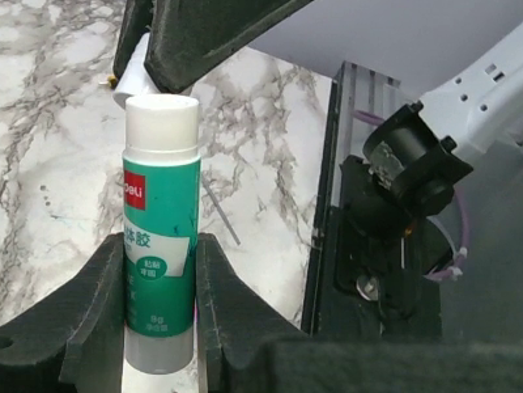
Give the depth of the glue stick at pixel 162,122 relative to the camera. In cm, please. 11.6 centimeters
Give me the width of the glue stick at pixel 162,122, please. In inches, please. 0.7 inches
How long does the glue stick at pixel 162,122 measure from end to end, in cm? 7.2 centimeters
